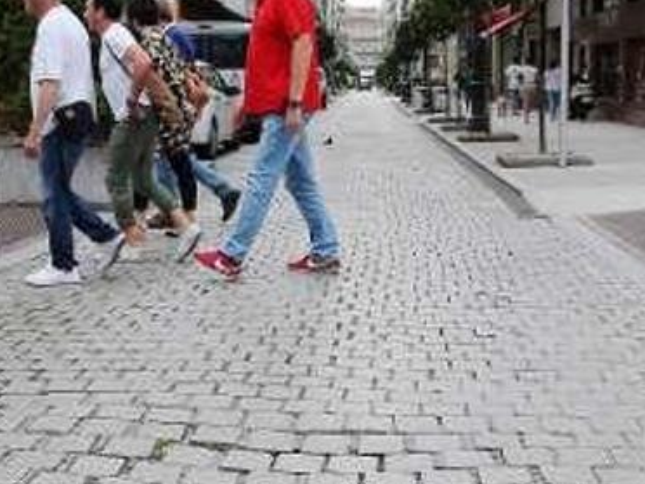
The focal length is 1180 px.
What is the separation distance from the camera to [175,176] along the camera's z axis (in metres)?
9.58

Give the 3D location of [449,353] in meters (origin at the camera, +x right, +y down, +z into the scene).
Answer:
(0.59, 0.51, 5.46)

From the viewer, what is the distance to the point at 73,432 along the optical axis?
4.22m

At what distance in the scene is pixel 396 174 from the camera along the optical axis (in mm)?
16009

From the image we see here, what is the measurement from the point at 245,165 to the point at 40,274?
1042cm

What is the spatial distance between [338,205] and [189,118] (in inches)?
139

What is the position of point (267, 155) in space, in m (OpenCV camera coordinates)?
(-0.34, -0.53, 7.27)

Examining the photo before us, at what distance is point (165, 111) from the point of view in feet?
27.2

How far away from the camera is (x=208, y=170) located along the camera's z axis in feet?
30.9

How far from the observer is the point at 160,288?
7083 millimetres

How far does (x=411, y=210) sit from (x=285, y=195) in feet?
5.39

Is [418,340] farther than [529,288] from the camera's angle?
No

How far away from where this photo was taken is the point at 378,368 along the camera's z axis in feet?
17.0

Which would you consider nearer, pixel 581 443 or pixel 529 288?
pixel 581 443

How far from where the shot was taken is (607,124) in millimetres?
30152

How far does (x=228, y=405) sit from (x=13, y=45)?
8757 millimetres

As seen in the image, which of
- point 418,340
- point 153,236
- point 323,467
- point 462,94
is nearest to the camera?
point 323,467

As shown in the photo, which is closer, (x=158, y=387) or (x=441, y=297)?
(x=158, y=387)

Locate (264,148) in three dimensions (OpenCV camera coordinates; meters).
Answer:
(-0.36, -0.57, 7.27)

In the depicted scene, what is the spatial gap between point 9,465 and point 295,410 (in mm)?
1152

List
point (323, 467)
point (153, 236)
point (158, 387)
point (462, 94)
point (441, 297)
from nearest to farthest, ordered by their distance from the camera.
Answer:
point (323, 467), point (158, 387), point (441, 297), point (153, 236), point (462, 94)

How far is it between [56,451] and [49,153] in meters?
3.57

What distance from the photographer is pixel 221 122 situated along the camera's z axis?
1892 centimetres
